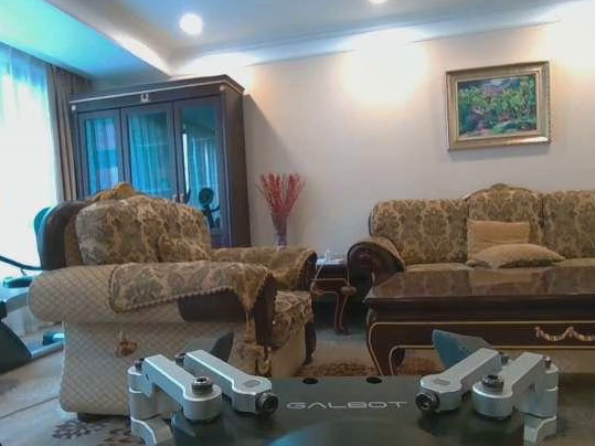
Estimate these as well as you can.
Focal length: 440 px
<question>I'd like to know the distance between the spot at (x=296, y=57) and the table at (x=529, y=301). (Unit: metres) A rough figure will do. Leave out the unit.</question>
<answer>3.16</answer>
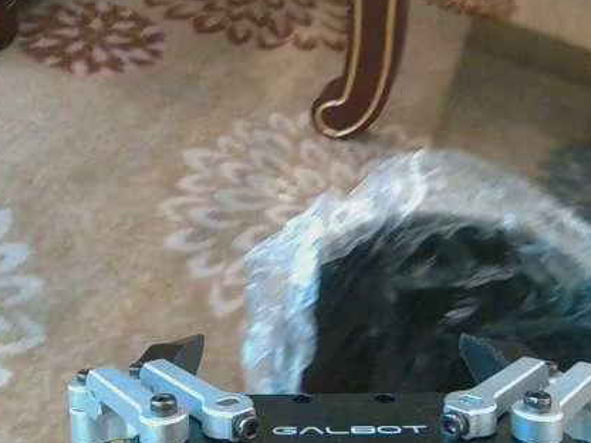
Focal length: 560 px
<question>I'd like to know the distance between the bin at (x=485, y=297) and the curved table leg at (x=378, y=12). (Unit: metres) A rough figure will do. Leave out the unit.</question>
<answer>0.46</answer>
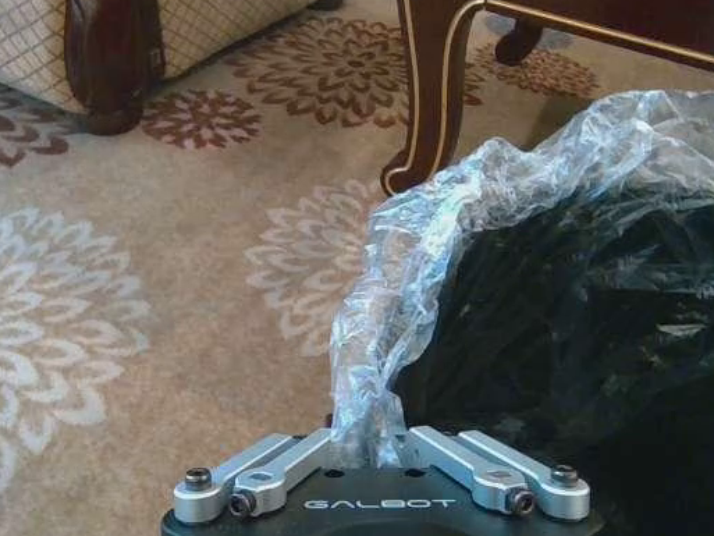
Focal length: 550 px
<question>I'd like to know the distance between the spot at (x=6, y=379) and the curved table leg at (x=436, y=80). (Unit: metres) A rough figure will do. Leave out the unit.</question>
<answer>0.65</answer>
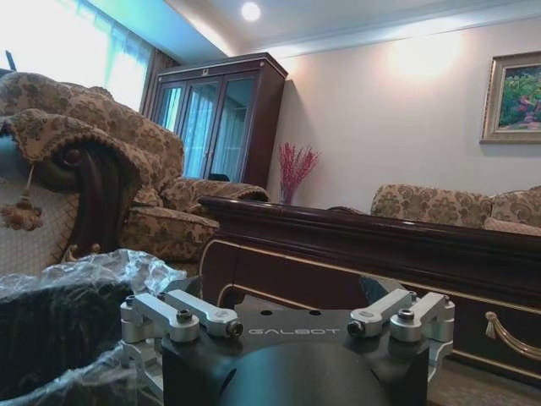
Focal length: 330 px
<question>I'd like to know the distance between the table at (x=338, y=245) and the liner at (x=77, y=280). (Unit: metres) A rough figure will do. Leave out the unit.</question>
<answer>0.46</answer>
